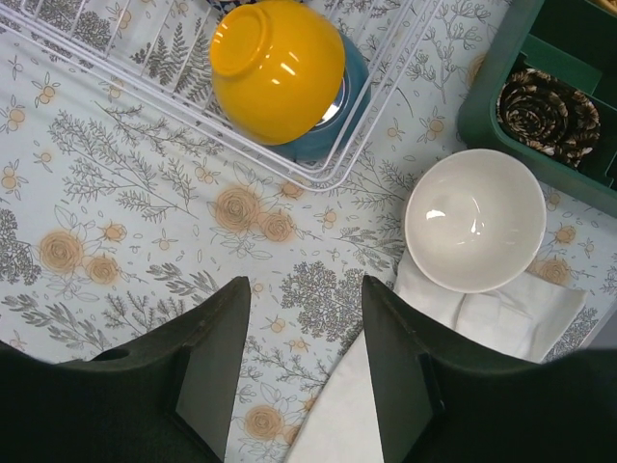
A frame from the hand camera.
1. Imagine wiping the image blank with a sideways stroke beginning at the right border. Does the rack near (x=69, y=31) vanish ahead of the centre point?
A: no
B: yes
A
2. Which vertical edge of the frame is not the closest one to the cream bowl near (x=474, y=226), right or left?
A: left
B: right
A
